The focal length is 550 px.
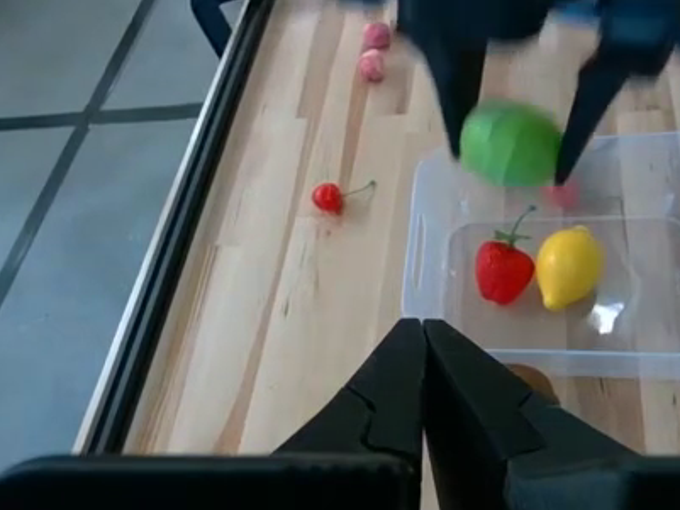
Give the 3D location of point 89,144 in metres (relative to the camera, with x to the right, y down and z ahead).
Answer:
(-0.876, -0.387, 1.985)

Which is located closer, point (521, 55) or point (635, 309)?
point (635, 309)

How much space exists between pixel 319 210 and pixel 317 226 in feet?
0.05

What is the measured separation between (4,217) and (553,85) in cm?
195.5

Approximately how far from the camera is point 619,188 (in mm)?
395

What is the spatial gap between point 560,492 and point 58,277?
186.9cm

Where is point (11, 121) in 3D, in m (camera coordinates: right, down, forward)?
(-1.260, -0.516, 2.191)

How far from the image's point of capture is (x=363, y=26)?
0.58m

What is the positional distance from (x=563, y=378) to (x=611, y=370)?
3.0 centimetres

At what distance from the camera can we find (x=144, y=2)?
2366mm

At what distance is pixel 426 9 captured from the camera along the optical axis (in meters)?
0.25

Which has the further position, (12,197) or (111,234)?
(12,197)

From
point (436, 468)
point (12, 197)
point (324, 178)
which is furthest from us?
point (12, 197)

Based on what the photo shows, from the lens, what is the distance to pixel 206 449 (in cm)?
39.6

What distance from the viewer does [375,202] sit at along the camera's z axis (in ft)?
1.50

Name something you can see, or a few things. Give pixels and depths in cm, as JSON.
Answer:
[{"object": "tub", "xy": [648, 265], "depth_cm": 36.2}]

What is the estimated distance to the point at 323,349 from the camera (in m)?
0.41

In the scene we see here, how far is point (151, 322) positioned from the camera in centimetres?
45.4
